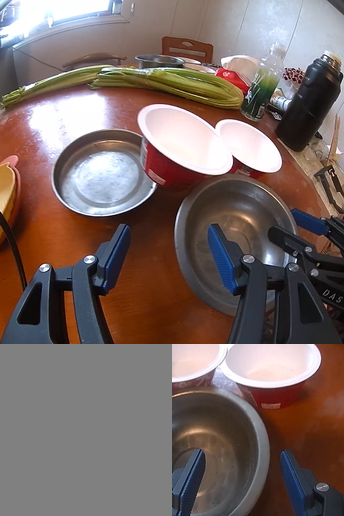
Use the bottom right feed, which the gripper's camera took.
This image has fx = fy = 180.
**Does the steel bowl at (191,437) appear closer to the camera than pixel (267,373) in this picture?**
yes

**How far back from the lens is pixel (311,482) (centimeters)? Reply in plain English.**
In camera coordinates, pixel (311,482) has a depth of 9 cm.

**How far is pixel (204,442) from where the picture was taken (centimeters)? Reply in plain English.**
Seen from the camera, pixel (204,442) lies at a depth of 17 cm.

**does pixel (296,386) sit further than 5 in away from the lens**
yes

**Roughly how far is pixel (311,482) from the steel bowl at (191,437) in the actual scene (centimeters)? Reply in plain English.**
Pixel (311,482) and the steel bowl at (191,437) are 13 cm apart.

